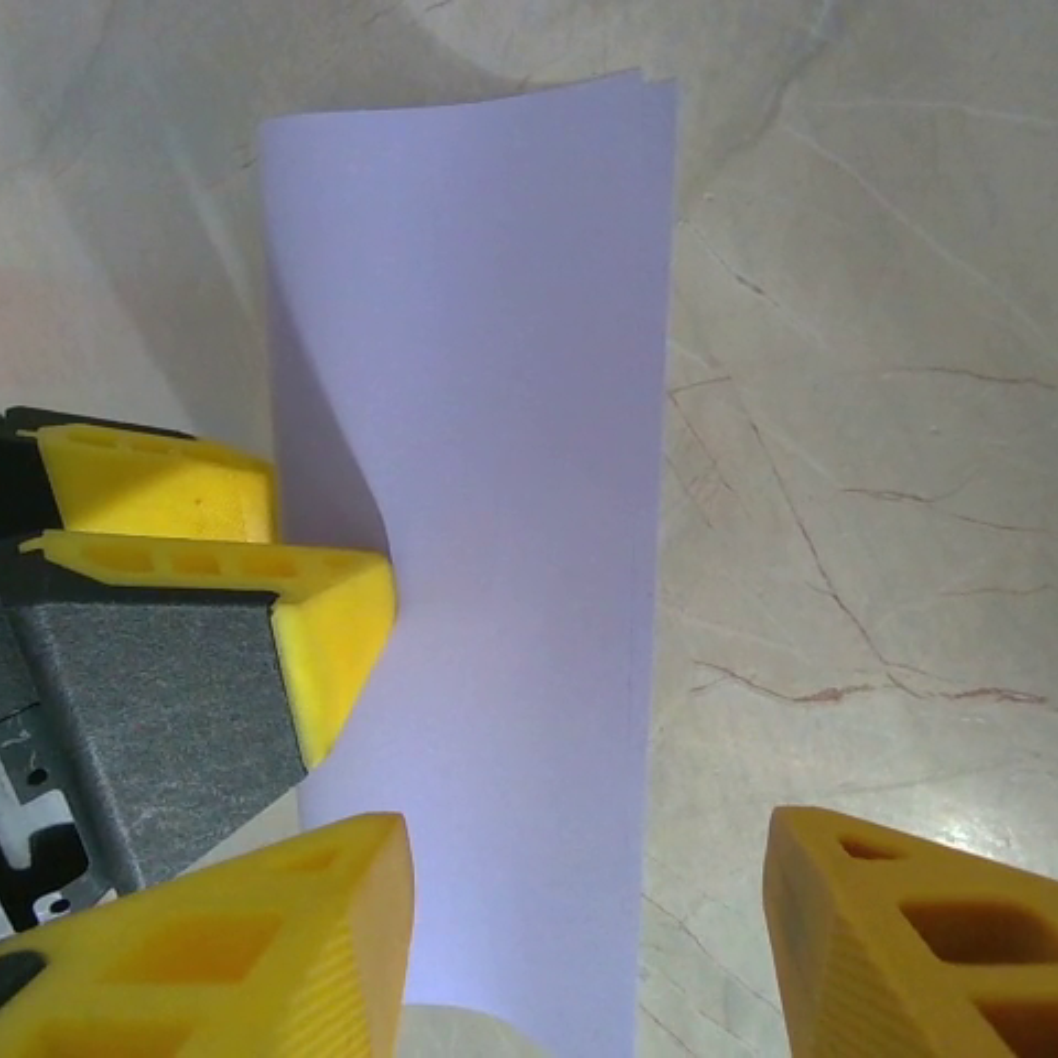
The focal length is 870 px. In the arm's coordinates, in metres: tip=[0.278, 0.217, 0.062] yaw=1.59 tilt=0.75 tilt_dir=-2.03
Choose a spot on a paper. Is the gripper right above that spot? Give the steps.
Paper: pixel (472, 254)
Where the gripper would land: (799, 723)
Gap right in the picture ≈ -0.066 m
Gap up in the picture ≈ 0.076 m
Picture right, in the arm's axes = (cos(yaw), sin(yaw)) = (cos(1.59), sin(1.59)) = (-0.019, 1.000)
Picture up, in the arm's axes = (-sin(yaw), cos(yaw)) = (-1.000, -0.019)
Move = gap right × picture right + gap up × picture up = -0.066 × (-0.019, 1.000) + 0.076 × (-1.000, -0.019) = (-0.075, -0.067) m
Goal = tip + move = (0.278, 0.217) + (-0.075, -0.067) = (0.203, 0.150) m
Distance to move = √((-0.075)² + (-0.067)²) = 0.101 m
Lined up (within 0.02 m)? 0.101 ≥ 0.02, so no
